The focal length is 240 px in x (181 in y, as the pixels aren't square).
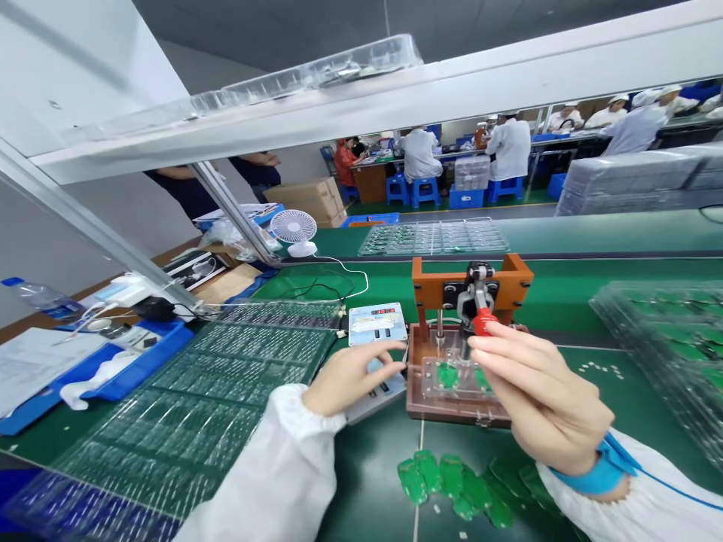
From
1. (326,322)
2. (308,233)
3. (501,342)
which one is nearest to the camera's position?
(501,342)

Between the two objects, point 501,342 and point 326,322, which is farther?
point 326,322

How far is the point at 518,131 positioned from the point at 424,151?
1020 millimetres

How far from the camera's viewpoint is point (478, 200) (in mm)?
3077

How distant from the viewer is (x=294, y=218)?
824 millimetres

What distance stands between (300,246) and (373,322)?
605 mm

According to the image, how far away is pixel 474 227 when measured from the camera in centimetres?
91.0

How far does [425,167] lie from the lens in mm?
3019

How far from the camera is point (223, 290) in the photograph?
0.849 meters

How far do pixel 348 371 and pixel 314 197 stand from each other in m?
1.990

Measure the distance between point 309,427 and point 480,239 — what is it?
81.3cm

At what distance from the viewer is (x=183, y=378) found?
0.510m

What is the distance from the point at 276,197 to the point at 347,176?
7.530 ft

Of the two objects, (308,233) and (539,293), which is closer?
(539,293)

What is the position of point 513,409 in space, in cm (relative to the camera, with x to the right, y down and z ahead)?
(10.1, 12.2, 14.9)

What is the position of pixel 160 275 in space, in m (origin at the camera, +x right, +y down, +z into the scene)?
(-0.488, 0.016, 0.609)

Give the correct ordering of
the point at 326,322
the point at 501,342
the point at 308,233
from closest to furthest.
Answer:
the point at 501,342, the point at 326,322, the point at 308,233

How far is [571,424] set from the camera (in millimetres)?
135

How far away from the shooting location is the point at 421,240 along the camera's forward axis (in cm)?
87.5

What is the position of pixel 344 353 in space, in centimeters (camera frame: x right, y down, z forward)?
(-2.1, 14.1, 30.3)

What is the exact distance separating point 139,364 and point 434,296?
2.134 feet

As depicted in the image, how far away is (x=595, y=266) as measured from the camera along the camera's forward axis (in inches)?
23.09
